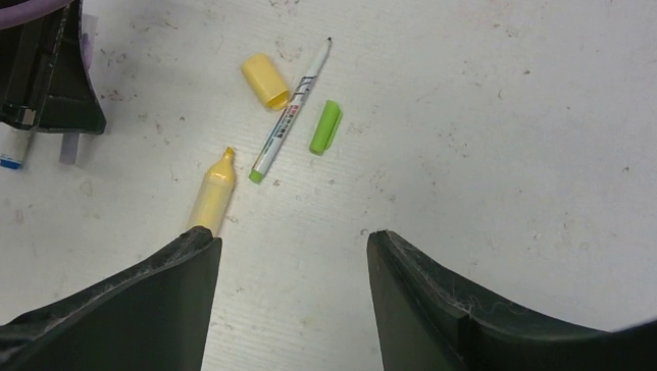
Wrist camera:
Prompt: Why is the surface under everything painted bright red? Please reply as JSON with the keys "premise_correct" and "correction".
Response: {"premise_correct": false, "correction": "The surface is not bright red; it is whitish-grey with dark smudges."}

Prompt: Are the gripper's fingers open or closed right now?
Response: The gripper is open, with a wide gap between its two fingers.

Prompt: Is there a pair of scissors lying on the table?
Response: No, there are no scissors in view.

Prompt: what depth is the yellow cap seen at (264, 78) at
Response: That's 34.2 cm.

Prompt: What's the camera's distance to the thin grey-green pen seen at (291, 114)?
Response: 34.9 cm or so.

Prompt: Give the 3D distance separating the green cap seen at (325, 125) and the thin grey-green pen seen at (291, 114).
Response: Around 2.9 cm, point to point.

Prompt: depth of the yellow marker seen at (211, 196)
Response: About 33.4 cm.

